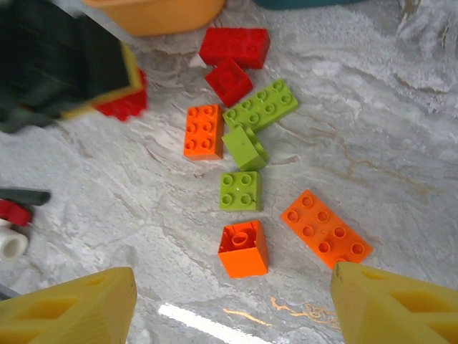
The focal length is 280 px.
**Question:** If the photo is cropped starting at the upper edge, would the orange brick at column 313, row 222 be removed before the square green brick at column 245, row 148? Format: JSON
**Answer:** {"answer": "no"}

**Question:** Would the orange brick at column 313, row 222 appear on the left or right if this photo were shown mirrored? Format: JSON
**Answer:** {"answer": "left"}

**Question:** Cutting the print down the middle and keeping only the left piece, would you still have most of the orange tub at column 140, row 17? Format: JSON
**Answer:** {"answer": "yes"}

**Question:** Measuring distance in pixels from the image's bottom edge, which of the square green brick at column 245, row 148 or the orange brick at column 313, row 222 is farther? Format: JSON
**Answer:** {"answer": "the square green brick"}

**Question:** If this photo were rotated a quarter turn clockwise, which part would the orange tub at column 140, row 17 end up in, top or bottom? Format: JSON
**Answer:** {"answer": "top"}

